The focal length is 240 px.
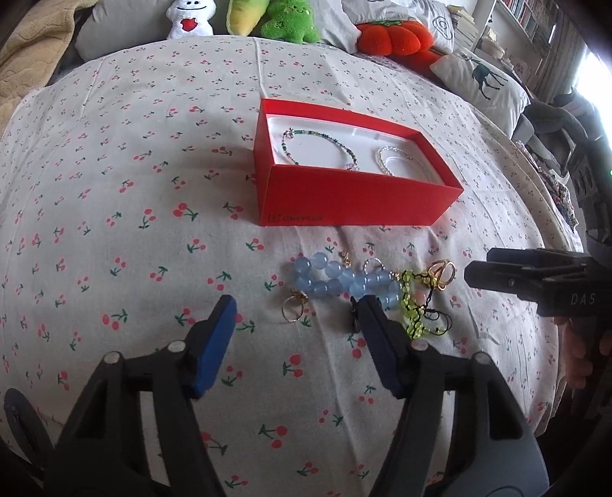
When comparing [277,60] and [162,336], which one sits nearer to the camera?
[162,336]

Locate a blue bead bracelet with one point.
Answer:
(340, 280)

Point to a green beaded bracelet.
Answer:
(317, 147)

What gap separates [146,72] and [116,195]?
0.854 ft

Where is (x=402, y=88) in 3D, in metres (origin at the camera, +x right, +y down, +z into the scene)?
(0.235, -0.336, 0.401)

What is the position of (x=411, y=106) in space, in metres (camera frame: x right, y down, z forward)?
(0.238, -0.276, 0.383)

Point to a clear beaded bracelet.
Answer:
(398,158)

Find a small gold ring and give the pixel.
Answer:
[293,310]

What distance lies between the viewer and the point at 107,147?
17.3cm

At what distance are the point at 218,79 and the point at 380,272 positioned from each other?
332mm

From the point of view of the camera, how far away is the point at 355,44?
597mm

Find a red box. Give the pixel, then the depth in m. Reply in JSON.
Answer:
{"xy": [355, 198], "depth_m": 0.159}

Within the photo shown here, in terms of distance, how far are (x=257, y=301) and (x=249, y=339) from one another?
2.4cm

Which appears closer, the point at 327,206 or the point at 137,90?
the point at 327,206

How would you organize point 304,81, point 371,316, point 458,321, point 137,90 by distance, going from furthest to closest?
point 304,81 → point 137,90 → point 458,321 → point 371,316

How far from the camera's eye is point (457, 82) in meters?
0.540

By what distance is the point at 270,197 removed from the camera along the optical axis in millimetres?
144

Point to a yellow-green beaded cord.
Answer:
(413,306)

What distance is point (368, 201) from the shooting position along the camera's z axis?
16.5 cm

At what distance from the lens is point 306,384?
116mm

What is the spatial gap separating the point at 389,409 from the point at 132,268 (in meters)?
0.187

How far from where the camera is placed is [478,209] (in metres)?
0.253

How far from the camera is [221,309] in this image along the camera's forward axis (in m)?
0.098
